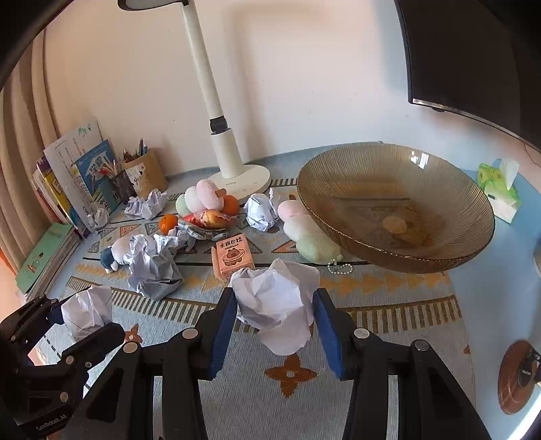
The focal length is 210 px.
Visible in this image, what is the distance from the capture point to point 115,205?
508mm

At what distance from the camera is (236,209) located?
33.0cm

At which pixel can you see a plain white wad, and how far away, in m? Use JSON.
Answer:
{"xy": [275, 304], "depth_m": 0.111}

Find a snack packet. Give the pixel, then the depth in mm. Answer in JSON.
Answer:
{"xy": [206, 219], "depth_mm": 284}

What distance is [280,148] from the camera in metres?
0.446

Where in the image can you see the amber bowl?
(473,251)

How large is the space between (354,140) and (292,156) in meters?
0.147

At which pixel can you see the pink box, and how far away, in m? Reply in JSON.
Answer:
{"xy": [231, 256], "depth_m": 0.253}

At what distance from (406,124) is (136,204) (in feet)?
2.074

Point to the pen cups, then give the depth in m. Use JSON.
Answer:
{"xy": [143, 174], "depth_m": 0.434}

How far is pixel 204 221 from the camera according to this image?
0.941 feet

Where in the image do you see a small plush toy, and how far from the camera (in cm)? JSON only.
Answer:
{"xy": [116, 253], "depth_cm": 28.1}

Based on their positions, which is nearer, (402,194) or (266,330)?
(266,330)

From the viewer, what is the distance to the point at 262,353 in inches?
7.14

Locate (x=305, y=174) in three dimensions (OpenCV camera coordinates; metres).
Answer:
(0.044, -0.091, 0.277)

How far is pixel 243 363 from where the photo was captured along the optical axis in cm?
17.6

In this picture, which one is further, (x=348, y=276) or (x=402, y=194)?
(x=402, y=194)

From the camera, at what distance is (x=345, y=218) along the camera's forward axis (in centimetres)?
29.2

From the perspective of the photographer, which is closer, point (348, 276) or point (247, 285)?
point (247, 285)

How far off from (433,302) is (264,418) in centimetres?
21.3

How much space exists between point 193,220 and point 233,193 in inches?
3.98

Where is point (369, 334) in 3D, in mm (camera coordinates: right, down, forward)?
(40, 39, 73)

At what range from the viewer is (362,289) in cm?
21.4
